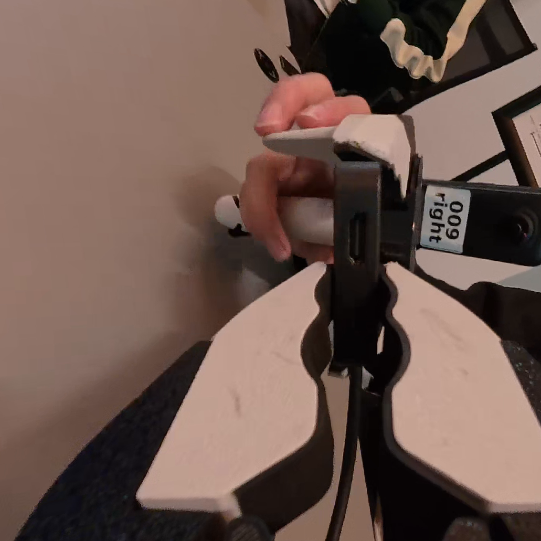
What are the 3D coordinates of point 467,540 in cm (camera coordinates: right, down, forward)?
(2.7, 3.7, 5.0)

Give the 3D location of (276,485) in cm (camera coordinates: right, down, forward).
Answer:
(0.2, 3.4, 6.5)

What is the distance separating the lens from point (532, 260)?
0.713ft

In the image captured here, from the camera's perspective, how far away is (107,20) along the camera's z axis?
0.970ft

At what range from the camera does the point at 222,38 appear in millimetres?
405

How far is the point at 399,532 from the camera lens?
34.0cm

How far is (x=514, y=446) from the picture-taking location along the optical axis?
0.200 ft

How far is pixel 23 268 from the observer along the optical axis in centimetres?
19.2

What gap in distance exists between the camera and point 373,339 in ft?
0.388

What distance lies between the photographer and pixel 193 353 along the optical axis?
94mm

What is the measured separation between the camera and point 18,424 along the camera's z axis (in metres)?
0.166
